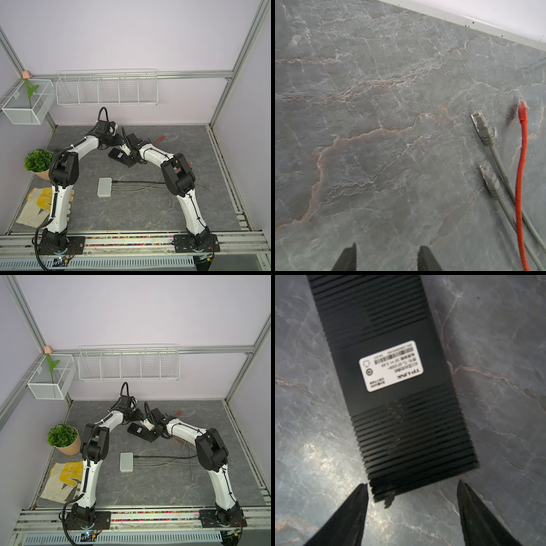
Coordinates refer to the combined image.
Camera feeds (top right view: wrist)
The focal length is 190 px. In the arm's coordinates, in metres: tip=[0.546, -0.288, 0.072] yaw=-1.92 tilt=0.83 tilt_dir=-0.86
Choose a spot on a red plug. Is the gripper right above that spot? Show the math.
Red plug: pixel (522, 111)
Where the gripper would land: (350, 241)
Error right in the image ≈ 0.242 m
Error up in the image ≈ 0.144 m
Image right, in the arm's axes = (cos(yaw), sin(yaw)) = (cos(-1.92), sin(-1.92)) = (-0.342, -0.940)
Image up, in the arm's axes = (-sin(yaw), cos(yaw)) = (0.940, -0.342)
Move = error right × image right + error up × image up = 0.242 × (-0.342, -0.940) + 0.144 × (0.940, -0.342) = (0.053, -0.277) m
New position = tip + move = (0.546, -0.288) + (0.053, -0.277) = (0.599, -0.565) m
Length of the move = √(0.053² + (-0.277)²) = 0.282 m
Lined up (within 0.02 m)? 0.282 ≥ 0.02, so no
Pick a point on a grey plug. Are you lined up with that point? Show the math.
Grey plug: pixel (483, 129)
Where the gripper would land: (350, 241)
Error right in the image ≈ 0.156 m
Error up in the image ≈ 0.105 m
Image right, in the arm's axes = (cos(yaw), sin(yaw)) = (cos(-1.92), sin(-1.92)) = (-0.342, -0.940)
Image up, in the arm's axes = (-sin(yaw), cos(yaw)) = (0.940, -0.342)
Move = error right × image right + error up × image up = 0.156 × (-0.342, -0.940) + 0.105 × (0.940, -0.342) = (0.045, -0.183) m
New position = tip + move = (0.546, -0.288) + (0.045, -0.183) = (0.591, -0.471) m
Length of the move = √(0.045² + (-0.183)²) = 0.188 m
Lined up (within 0.02 m)? 0.188 ≥ 0.02, so no
